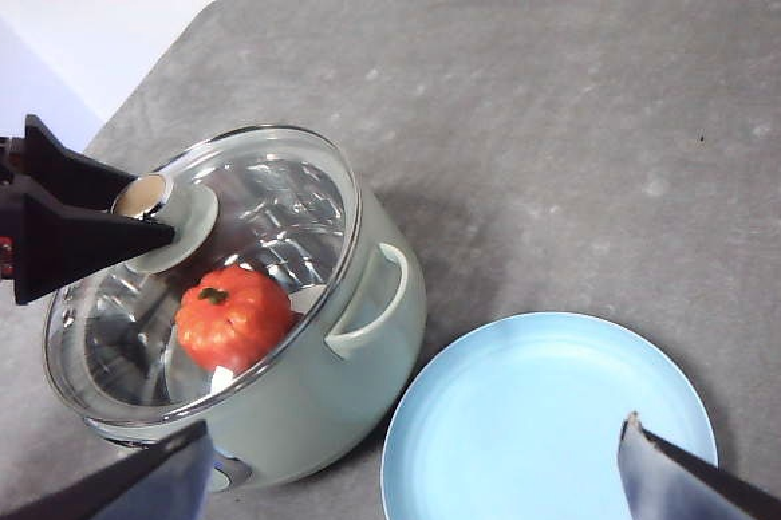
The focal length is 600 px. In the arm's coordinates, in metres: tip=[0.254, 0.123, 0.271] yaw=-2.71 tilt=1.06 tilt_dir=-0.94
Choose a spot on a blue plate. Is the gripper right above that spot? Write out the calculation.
Blue plate: at (545, 469)
Going straight down, the gripper lands: below the image
Error right in the image ≈ 0.005 m
Error up in the image ≈ 0.096 m
Image right, in the arm's axes = (cos(yaw), sin(yaw)) = (cos(-2.71), sin(-2.71)) = (-0.908, -0.418)
Image up, in the arm's axes = (-sin(yaw), cos(yaw)) = (0.418, -0.908)
Move = error right × image right + error up × image up = 0.005 × (-0.908, -0.418) + 0.096 × (0.418, -0.908) = (0.036, -0.089) m
New position = tip + move = (0.254, 0.123) + (0.036, -0.089) = (0.290, 0.034) m
Distance to move = √(0.036² + (-0.089)²) = 0.096 m
Lined up (within 0.02 m)? 0.096 ≥ 0.02, so no
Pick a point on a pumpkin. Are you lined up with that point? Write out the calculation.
Pumpkin: at (231, 316)
Going straight down, the gripper lands: below the image
Error right in the image ≈ -0.180 m
Error up in the image ≈ 0.186 m
Image right, in the arm's axes = (cos(yaw), sin(yaw)) = (cos(-2.71), sin(-2.71)) = (-0.908, -0.418)
Image up, in the arm's axes = (-sin(yaw), cos(yaw)) = (0.418, -0.908)
Move = error right × image right + error up × image up = -0.180 × (-0.908, -0.418) + 0.186 × (0.418, -0.908) = (0.241, -0.094) m
New position = tip + move = (0.254, 0.123) + (0.241, -0.094) = (0.495, 0.029) m
Distance to move = √(0.241² + (-0.094)²) = 0.259 m
Lined up (within 0.02 m)? 0.259 ≥ 0.02, so no
